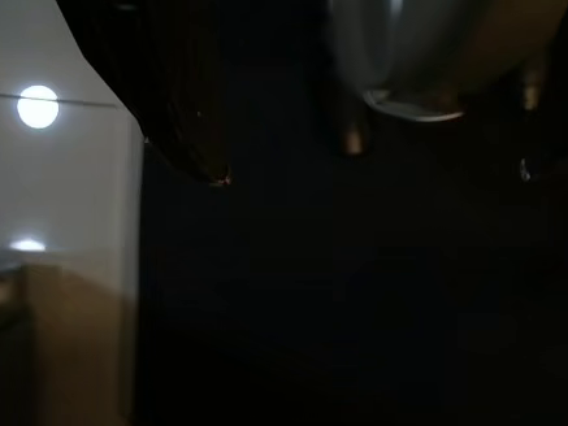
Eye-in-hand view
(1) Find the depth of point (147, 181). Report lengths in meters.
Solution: It's 0.575 meters away.
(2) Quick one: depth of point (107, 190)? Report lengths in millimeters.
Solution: I'd say 581 millimeters.
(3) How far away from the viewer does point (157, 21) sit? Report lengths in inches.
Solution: Depth: 2.9 inches.
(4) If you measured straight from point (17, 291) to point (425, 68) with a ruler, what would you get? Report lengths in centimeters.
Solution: About 47.8 centimeters, straight-line.
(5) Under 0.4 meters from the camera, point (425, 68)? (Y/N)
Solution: Y
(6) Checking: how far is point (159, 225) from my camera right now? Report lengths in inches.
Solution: I'd say 22.5 inches.
